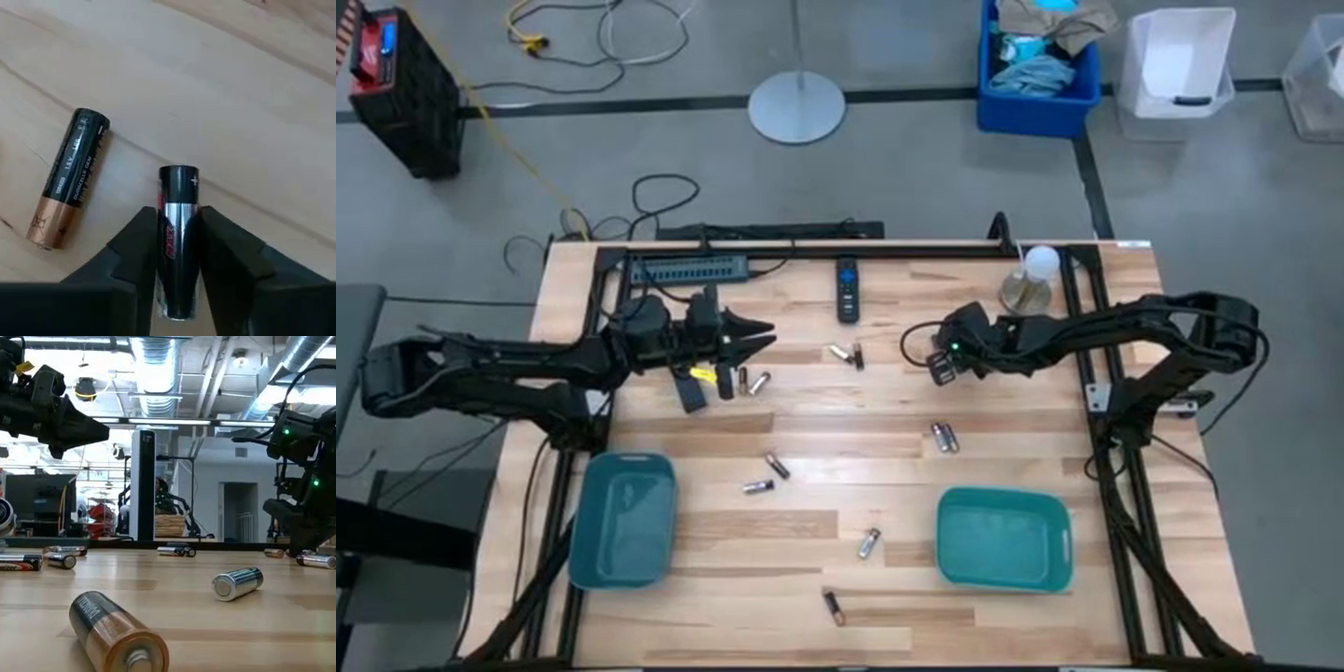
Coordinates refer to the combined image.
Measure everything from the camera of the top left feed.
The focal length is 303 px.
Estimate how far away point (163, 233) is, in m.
0.095
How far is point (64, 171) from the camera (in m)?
0.101
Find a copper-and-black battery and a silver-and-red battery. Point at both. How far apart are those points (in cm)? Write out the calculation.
Copper-and-black battery: at (67, 177), depth ≈ 10.1 cm
Silver-and-red battery: at (176, 201), depth ≈ 9.4 cm
Offset in the image plane ≈ 3.6 cm
Depth offset = 10.1 - 9.4 = 0.7 cm
Straight-line distance = √(offset in the image plane² + depth offset²) = √(3.6² + 0.7²) = 3.7 cm
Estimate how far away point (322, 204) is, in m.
0.114
